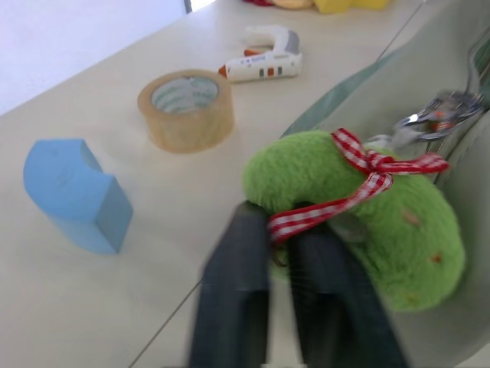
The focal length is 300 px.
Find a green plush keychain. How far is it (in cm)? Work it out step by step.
Location: (410, 253)
Endpoints: (270, 146), (464, 261)
Span in the image = √((464 − 270)² + (261 − 146)²) = 226 px
True span ≈ 6.0 cm
Depth = focal length × true span ÷ span in the image = 300 × 6.0 ÷ 226 = 8.0 cm
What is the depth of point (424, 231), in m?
0.077
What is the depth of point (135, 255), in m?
0.245
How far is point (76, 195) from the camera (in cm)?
23.2
